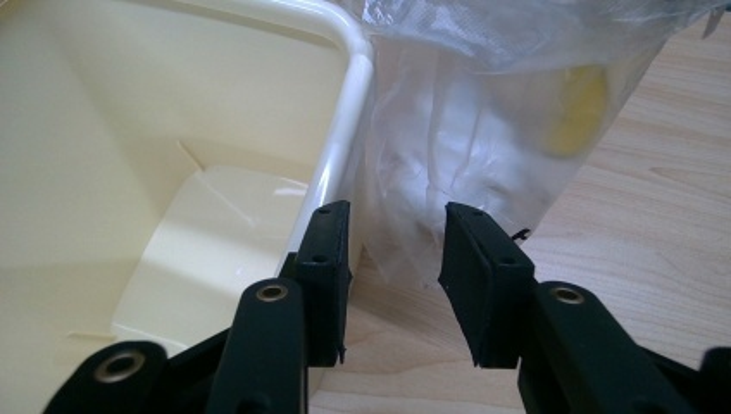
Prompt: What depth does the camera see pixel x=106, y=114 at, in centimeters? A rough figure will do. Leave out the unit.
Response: 20

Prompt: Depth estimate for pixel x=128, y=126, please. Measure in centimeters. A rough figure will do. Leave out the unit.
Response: 21

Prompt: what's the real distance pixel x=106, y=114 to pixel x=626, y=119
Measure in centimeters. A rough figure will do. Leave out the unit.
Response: 34

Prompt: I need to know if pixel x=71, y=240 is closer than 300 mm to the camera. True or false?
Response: true

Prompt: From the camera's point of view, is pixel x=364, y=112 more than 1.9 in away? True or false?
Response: true

